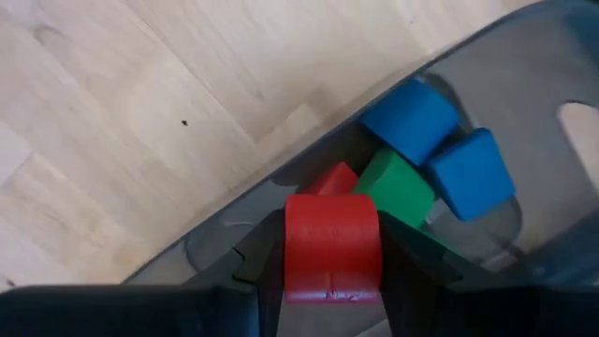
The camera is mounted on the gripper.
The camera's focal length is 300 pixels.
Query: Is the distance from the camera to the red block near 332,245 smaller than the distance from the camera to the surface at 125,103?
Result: Yes.
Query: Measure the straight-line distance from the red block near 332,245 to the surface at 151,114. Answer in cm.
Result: Approximately 12.3cm.
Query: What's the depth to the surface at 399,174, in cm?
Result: Approximately 13.8cm.
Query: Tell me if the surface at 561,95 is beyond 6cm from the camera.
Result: Yes.
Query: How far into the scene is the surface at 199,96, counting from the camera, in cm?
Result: Approximately 15.6cm.
